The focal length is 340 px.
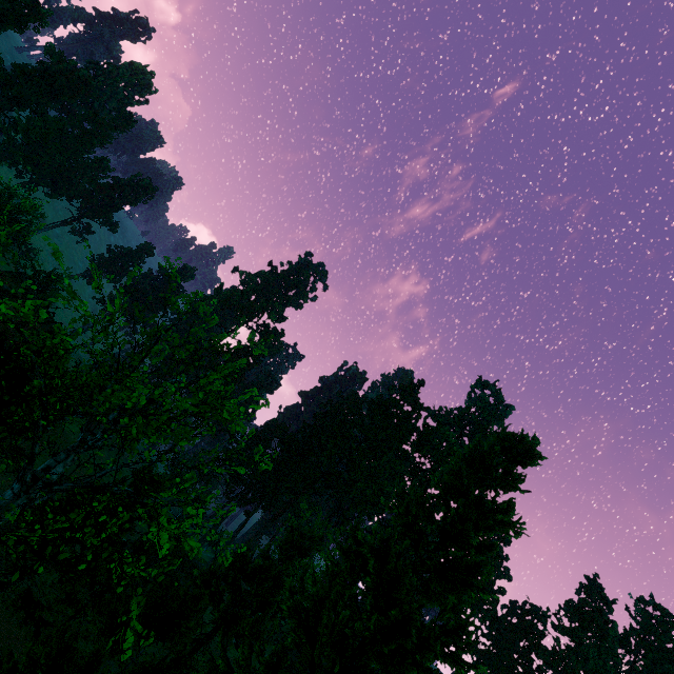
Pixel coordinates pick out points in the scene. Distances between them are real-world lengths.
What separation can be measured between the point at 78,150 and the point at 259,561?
81695 mm

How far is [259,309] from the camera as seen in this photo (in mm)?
66375

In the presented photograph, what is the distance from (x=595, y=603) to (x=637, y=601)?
12960mm

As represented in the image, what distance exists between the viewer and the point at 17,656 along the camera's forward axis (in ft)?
50.2

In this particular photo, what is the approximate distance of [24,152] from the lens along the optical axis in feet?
207

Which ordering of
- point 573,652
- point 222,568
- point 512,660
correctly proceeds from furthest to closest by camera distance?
1. point 512,660
2. point 573,652
3. point 222,568

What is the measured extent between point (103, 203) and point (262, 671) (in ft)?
287

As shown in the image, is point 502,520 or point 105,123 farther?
point 105,123

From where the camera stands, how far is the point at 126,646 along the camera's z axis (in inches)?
262

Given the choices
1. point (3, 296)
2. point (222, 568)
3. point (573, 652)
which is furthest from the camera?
point (573, 652)

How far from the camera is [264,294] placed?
7131 centimetres

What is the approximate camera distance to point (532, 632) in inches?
1989

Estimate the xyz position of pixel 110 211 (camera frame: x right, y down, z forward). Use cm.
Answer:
(-4790, -2656, 7112)

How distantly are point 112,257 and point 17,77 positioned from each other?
33.1 m

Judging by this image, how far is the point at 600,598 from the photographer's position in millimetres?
48812

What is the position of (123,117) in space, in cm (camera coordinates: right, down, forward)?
(-4347, -4475, 6869)

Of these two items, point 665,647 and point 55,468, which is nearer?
point 55,468

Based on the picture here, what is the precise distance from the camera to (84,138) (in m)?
63.7

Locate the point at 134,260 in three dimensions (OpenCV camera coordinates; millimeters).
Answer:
(-46959, -17686, 78062)

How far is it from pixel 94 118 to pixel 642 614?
127346mm

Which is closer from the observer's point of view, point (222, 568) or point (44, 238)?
point (44, 238)

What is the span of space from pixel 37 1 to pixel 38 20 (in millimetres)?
2601

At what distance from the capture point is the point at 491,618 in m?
51.2
